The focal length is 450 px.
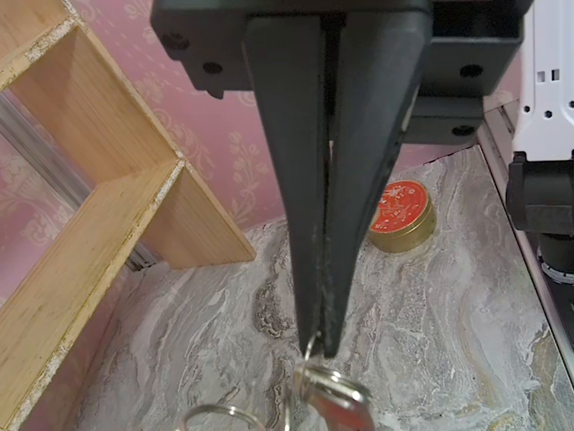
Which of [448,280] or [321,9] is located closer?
[321,9]

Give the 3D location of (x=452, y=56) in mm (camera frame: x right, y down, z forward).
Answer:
(48, -43, 132)

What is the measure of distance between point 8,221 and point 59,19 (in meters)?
0.383

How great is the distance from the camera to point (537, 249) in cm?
52.0

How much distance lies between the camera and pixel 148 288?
88.2 centimetres

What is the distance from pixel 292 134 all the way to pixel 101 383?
0.769 meters

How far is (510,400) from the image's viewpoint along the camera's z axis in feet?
1.395

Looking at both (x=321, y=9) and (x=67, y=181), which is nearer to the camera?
(x=321, y=9)

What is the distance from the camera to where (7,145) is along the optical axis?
0.808 metres

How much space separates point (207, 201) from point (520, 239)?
0.438m

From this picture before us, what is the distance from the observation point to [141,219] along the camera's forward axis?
1.914 feet

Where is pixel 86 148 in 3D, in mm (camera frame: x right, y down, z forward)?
(-312, -97, 701)

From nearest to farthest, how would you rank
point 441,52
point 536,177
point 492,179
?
point 441,52 < point 536,177 < point 492,179

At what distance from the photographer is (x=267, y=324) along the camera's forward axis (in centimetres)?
65.2

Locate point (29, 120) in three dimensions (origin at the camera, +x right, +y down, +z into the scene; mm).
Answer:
(-462, -158, 806)

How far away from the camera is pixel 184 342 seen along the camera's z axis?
71.8cm

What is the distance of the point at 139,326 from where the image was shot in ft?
2.642

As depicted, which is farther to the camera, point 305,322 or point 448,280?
point 448,280

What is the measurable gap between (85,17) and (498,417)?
0.742 meters

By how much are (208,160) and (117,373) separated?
382mm

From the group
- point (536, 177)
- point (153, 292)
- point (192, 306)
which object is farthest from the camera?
point (153, 292)

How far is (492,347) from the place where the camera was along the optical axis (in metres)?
0.470

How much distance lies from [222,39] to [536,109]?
343 mm
